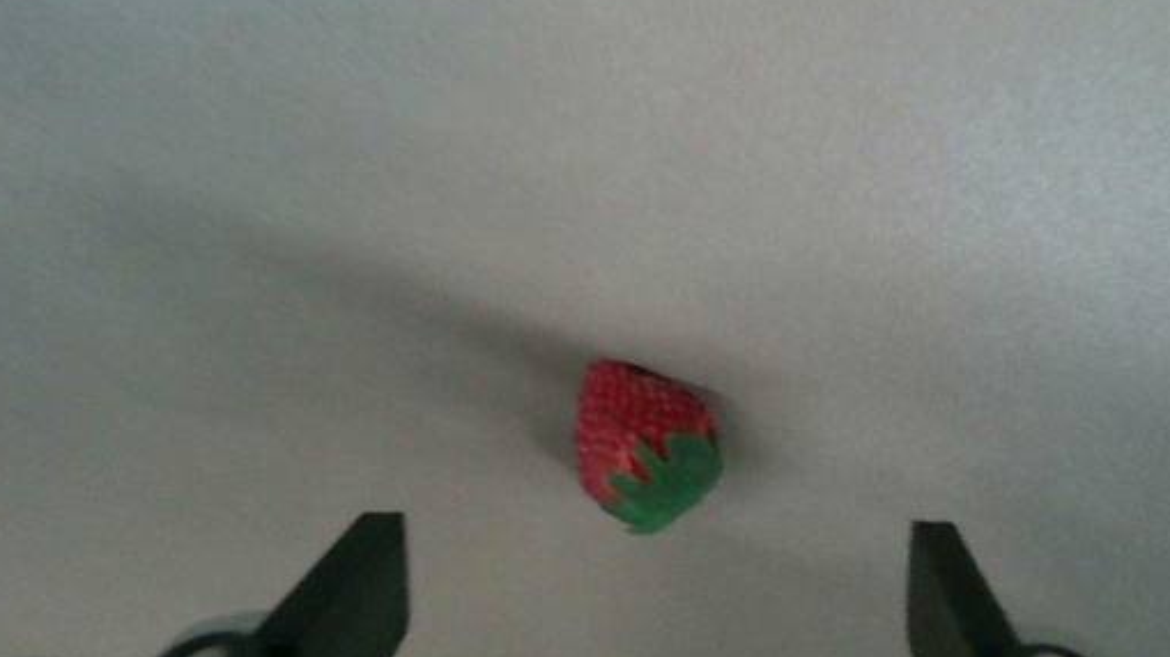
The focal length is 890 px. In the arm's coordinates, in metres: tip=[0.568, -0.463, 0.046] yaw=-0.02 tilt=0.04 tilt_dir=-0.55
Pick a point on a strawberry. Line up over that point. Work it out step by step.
Strawberry: pixel (644, 433)
Going straight down, the gripper lands at: (662, 512)
Error right in the image ≈ -0.003 m
Error up in the image ≈ 0.017 m
Image right, in the arm's axes = (cos(yaw), sin(yaw)) = (cos(-0.02), sin(-0.02)) = (1.000, -0.020)
Image up, in the arm's axes = (-sin(yaw), cos(yaw)) = (0.020, 1.000)
Move = error right · image right + error up · image up = -0.003 · (1.000, -0.020) + 0.017 · (0.020, 1.000) = (-0.003, 0.017) m
Goal = tip + move = (0.568, -0.463) + (-0.003, 0.017) = (0.565, -0.446) m
Length of the move = √((-0.003)² + 0.017²) = 0.017 m
Already lined up (within 0.02 m)? 0.017 < 0.02, so yes
